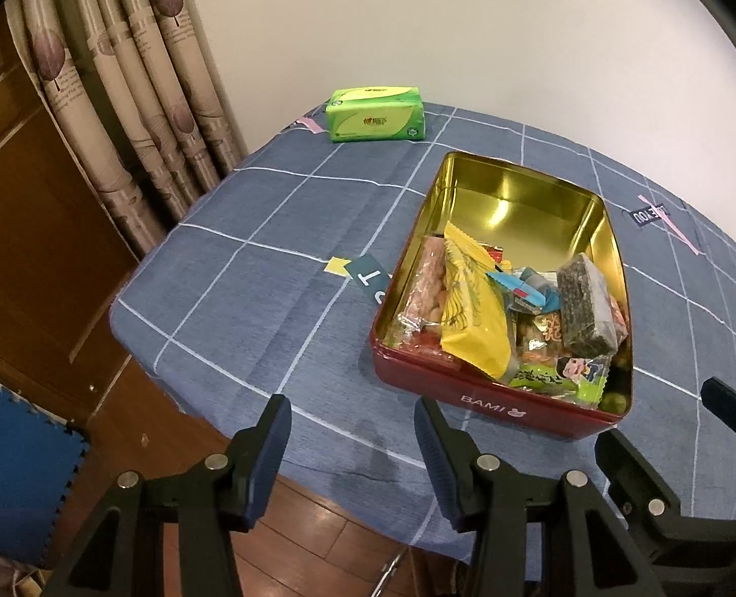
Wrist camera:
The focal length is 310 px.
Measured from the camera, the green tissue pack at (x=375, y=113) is 36.9 centimeters away.
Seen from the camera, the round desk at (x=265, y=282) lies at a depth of 26.6 centimeters.
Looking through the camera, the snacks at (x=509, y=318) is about 18.1 centimeters away.
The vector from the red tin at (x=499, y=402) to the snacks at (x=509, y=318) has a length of 5.2 centimeters.
